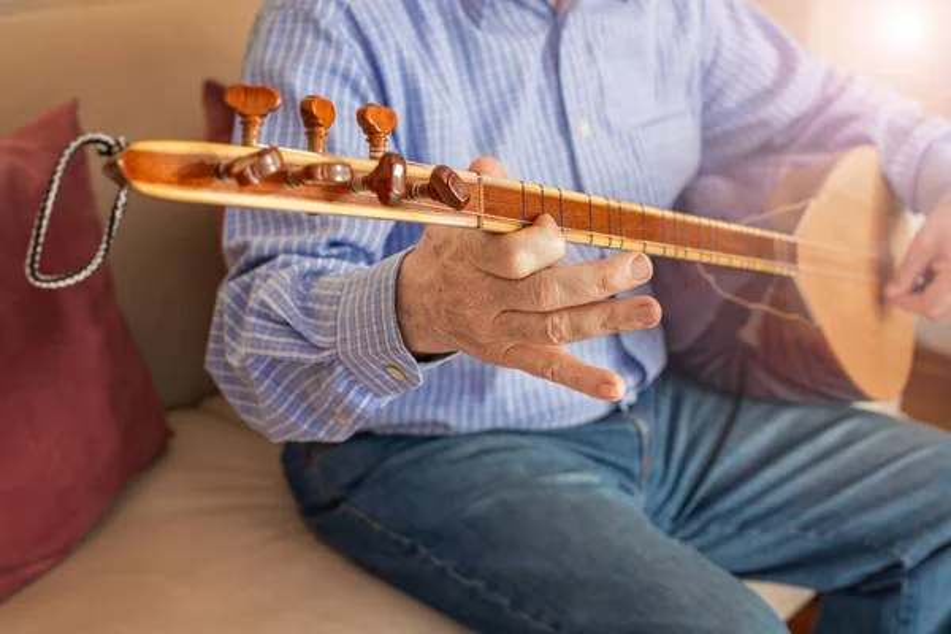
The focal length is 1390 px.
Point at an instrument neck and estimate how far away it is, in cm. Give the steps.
Pixel: (637, 225)
Edges: (479, 194), (796, 260)
Size in the image = sqrt((796 - 479)**2 + (260 - 194)**2) = 324 px
Real size ~ 24.6 cm
Depth = focal length * real size / size in the image = 1390 * 24.6 / 324 = 105.5 cm
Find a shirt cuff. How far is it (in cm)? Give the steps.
Pixel: (378, 332)
Edges: (363, 268), (392, 395)
Size in the image = sqrt((392 - 363)**2 + (395 - 268)**2) = 130 px
Real size ~ 10.1 cm
Depth = focal length * real size / size in the image = 1390 * 10.1 / 130 = 108.0 cm
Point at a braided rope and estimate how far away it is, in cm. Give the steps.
Pixel: (46, 214)
Edges: (49, 287), (103, 135)
Size in the image = sqrt((103 - 49)**2 + (287 - 135)**2) = 161 px
Real size ~ 12.5 cm
Depth = focal length * real size / size in the image = 1390 * 12.5 / 161 = 107.9 cm
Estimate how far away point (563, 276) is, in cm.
94.9
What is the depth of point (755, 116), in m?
1.57
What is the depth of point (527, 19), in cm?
132.3
